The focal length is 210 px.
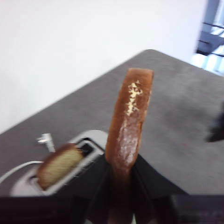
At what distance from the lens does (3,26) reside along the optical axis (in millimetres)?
637

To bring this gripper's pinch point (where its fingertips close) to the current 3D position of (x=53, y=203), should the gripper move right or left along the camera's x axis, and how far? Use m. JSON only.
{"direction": "left", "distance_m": 0.020}

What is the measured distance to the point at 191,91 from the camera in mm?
916

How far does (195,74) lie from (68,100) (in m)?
0.608

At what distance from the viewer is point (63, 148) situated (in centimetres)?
47.3

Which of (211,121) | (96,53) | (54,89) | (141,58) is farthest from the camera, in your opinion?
(141,58)

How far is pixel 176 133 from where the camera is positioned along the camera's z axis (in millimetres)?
759

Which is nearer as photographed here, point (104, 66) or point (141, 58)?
point (104, 66)

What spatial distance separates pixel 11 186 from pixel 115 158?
667 millimetres

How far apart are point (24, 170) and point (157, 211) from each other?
0.706 metres

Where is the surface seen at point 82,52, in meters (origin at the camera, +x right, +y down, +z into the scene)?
(-0.123, -0.248, 0.891)

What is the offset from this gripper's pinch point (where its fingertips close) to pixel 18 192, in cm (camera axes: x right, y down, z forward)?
(-20.1, 14.2, 31.9)

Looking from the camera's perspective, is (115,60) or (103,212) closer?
(103,212)

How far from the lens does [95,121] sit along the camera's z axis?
2.710ft

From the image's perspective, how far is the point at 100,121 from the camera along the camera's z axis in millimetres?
824

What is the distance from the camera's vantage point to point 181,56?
1.559m

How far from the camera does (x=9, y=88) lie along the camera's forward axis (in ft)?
2.445

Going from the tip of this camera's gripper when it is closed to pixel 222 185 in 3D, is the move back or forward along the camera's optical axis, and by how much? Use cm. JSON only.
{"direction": "forward", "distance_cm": 47.9}

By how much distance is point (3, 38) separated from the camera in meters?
0.655

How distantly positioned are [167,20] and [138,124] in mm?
1268

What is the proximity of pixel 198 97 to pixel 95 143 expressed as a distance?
0.563 m

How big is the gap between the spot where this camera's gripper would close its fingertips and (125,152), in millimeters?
31

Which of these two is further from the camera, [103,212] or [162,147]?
[162,147]

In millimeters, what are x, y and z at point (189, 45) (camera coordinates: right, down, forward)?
(575, -500, 1564)

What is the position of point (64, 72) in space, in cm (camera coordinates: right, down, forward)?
(-19.5, -16.3, 87.6)

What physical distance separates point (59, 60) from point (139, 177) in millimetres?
802

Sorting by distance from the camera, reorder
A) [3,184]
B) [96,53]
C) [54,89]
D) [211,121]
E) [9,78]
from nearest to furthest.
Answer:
1. [3,184]
2. [9,78]
3. [211,121]
4. [54,89]
5. [96,53]
